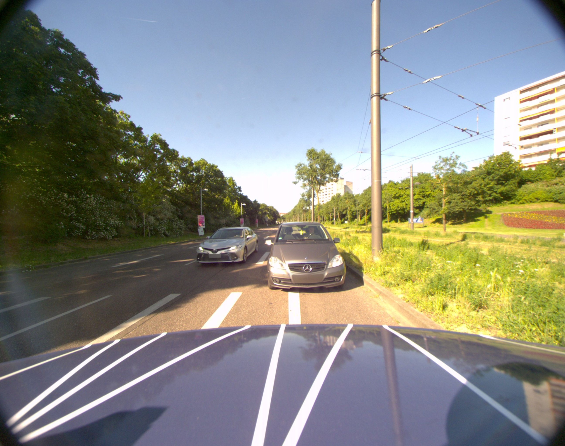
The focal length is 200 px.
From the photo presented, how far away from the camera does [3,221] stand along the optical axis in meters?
10.8

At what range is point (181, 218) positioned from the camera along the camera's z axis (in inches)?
1094

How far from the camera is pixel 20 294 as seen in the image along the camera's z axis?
536 cm

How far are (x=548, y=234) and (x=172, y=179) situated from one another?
1847 inches

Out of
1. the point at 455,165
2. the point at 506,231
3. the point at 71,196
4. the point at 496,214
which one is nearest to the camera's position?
the point at 71,196

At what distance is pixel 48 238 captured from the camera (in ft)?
37.8

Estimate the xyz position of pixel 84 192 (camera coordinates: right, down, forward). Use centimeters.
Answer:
(-1622, -266, 1616)

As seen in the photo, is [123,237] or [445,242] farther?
[123,237]

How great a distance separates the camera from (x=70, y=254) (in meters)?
11.4

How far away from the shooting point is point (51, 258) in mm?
10047

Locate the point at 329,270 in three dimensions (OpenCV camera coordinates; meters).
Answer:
(1.01, 0.99, 4.32)

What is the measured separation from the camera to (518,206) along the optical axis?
33.9 meters

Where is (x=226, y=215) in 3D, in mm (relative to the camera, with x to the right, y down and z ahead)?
(-11867, -1958, 41082)

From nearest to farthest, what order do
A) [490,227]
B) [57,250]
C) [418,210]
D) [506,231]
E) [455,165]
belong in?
[57,250], [455,165], [506,231], [490,227], [418,210]

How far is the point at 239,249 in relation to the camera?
756cm

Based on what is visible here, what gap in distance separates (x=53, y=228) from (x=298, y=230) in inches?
648

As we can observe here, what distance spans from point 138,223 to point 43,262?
11512 millimetres

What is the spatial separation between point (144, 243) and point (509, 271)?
67.8 ft

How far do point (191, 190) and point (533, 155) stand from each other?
307 ft

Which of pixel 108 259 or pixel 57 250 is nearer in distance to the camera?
pixel 108 259

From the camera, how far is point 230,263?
7.18 m

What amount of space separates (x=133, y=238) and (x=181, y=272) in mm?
14219

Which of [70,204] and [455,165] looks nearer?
[70,204]
